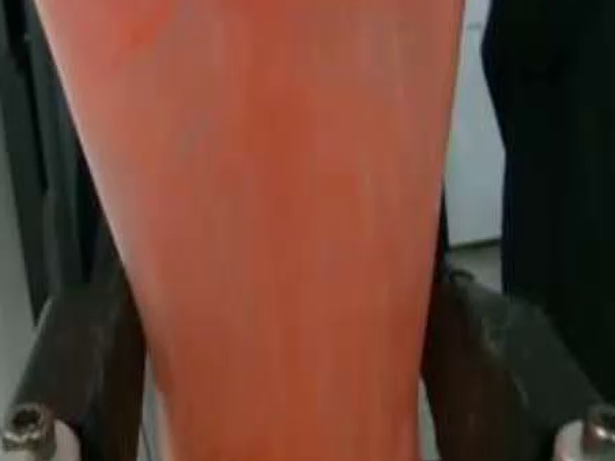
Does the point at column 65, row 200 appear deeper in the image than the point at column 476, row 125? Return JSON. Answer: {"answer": false}
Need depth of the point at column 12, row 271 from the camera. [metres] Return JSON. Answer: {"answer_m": 0.864}
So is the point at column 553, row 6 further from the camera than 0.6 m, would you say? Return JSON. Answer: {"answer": true}
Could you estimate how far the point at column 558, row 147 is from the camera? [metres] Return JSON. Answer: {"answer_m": 0.971}
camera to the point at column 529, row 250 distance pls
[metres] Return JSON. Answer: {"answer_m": 1.015}
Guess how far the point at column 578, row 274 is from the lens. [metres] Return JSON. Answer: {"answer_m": 0.959}
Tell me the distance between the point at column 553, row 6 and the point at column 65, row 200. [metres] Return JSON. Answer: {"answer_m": 0.684}
